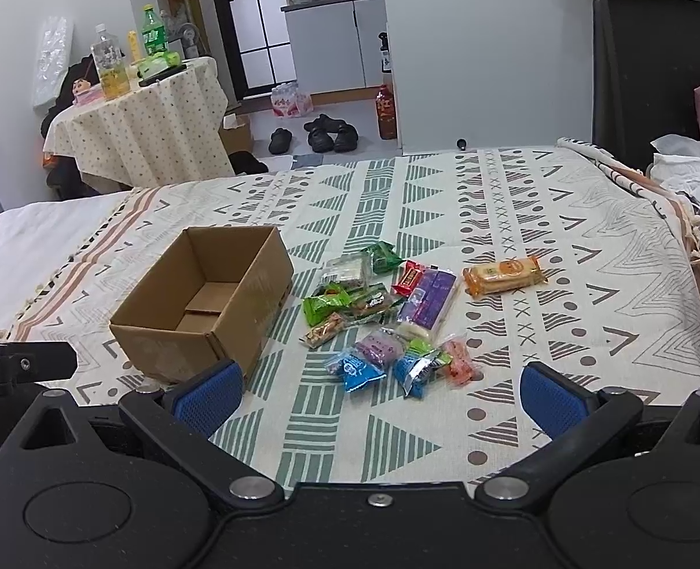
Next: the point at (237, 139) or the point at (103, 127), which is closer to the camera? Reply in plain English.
The point at (103, 127), I think.
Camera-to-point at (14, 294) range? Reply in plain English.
I'd say 72.7 centimeters.
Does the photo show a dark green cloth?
no
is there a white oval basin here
no
